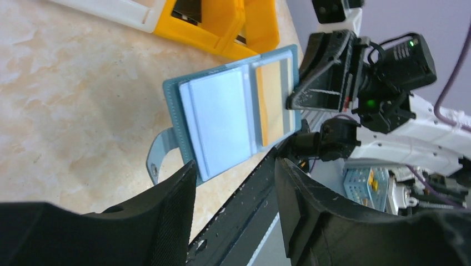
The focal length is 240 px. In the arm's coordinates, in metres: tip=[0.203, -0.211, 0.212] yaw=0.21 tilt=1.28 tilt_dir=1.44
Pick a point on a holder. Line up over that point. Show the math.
Holder: at (222, 122)
Spot straight below the gripper: (110, 178)
Error right in the picture ≈ 0.033 m
Error up in the picture ≈ 0.045 m
Picture right, in the arm's axes = (cos(yaw), sin(yaw)) = (cos(0.21), sin(0.21)) = (0.978, 0.208)
Picture up, in the arm's axes = (-sin(yaw), cos(yaw)) = (-0.208, 0.978)
Move = error right * picture right + error up * picture up = 0.033 * (0.978, 0.208) + 0.045 * (-0.208, 0.978) = (0.023, 0.051) m
Goal = tip + move = (0.203, -0.211) + (0.023, 0.051) = (0.226, -0.160) m
Length of the move = sqrt(0.023^2 + 0.051^2) = 0.056 m
Lined up before moving (within 0.02 m)? 0.056 >= 0.02, so no
